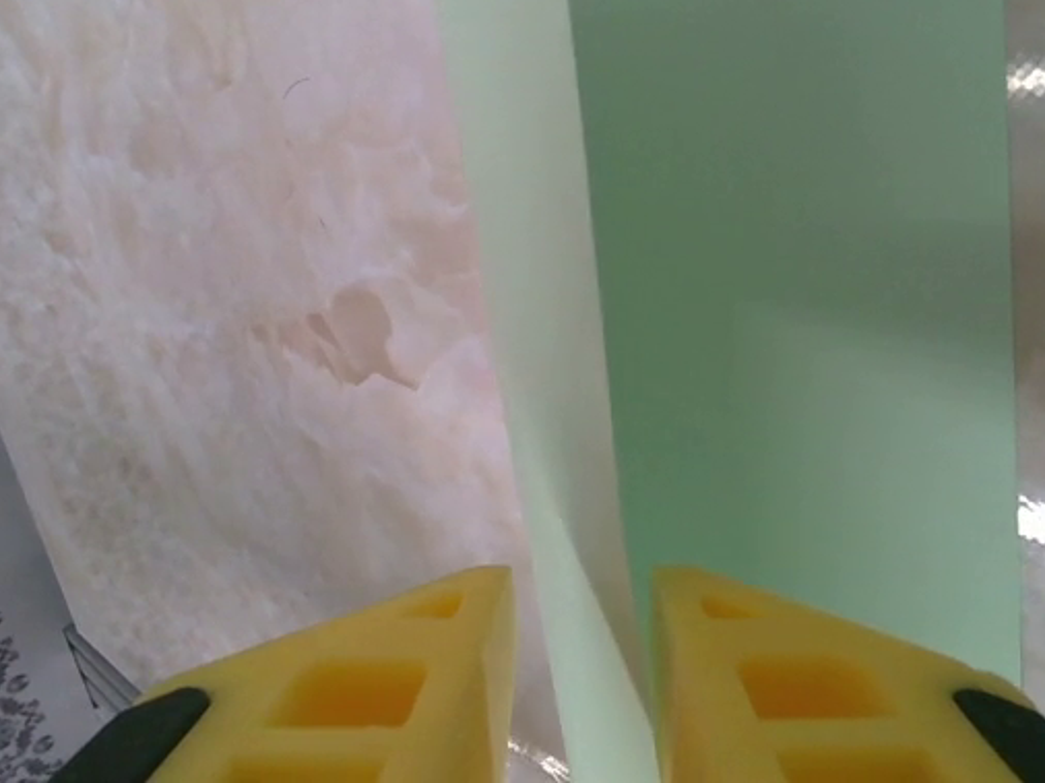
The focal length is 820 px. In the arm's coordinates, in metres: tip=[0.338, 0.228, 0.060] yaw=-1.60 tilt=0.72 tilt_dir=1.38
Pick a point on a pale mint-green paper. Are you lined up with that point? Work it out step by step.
Pale mint-green paper: pixel (792, 34)
Spot straight below the gripper: (796, 431)
Offset right in the image ≈ -0.006 m
Offset up in the image ≈ 0.061 m
Image right, in the arm's axes = (cos(yaw), sin(yaw)) = (cos(-1.60), sin(-1.60)) = (-0.029, -1.000)
Image up, in the arm's axes = (-sin(yaw), cos(yaw)) = (1.000, -0.029)
Move = offset right × image right + offset up × image up = -0.006 × (-0.029, -1.000) + 0.061 × (1.000, -0.029) = (0.061, 0.004) m
Goal = tip + move = (0.338, 0.228) + (0.061, 0.004) = (0.399, 0.232) m
Distance to move = √(0.061² + 0.004²) = 0.061 m
Lined up (within 0.02 m)? 0.061 ≥ 0.02, so no
